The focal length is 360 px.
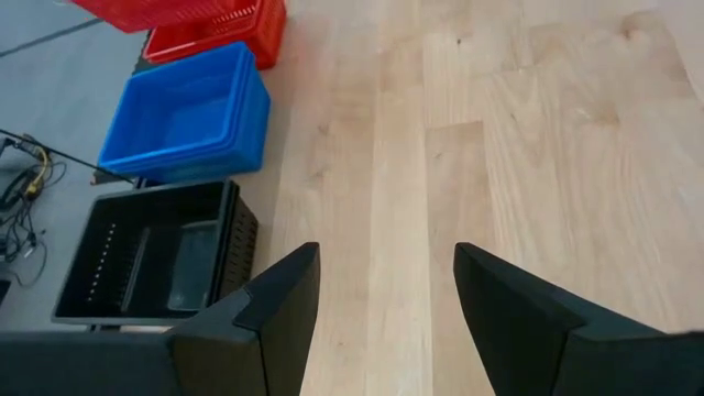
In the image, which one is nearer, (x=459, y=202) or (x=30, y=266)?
(x=459, y=202)

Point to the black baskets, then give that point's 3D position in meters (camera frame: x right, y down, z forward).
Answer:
[154,259], at (-0.198, 0.057, 0.350)

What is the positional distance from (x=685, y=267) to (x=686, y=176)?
0.199 feet

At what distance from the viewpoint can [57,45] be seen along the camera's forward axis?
2.819 m

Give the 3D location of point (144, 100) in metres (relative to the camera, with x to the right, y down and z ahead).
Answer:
(-0.232, -0.111, 0.390)

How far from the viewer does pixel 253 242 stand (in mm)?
318

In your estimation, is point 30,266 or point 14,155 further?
point 14,155

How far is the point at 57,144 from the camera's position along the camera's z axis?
224.9 centimetres

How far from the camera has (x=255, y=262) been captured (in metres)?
0.319

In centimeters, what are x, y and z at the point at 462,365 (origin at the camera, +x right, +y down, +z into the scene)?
(7.0, 10.7, 23.0)

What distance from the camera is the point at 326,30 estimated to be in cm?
41.1

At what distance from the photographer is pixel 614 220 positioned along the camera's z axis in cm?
23.2

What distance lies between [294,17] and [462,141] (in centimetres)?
28.6

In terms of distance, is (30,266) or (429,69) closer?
(429,69)

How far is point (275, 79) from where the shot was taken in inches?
16.09

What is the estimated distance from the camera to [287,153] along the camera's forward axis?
0.357 metres

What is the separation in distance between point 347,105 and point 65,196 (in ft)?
7.641

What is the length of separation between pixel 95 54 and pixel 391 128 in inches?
121.70
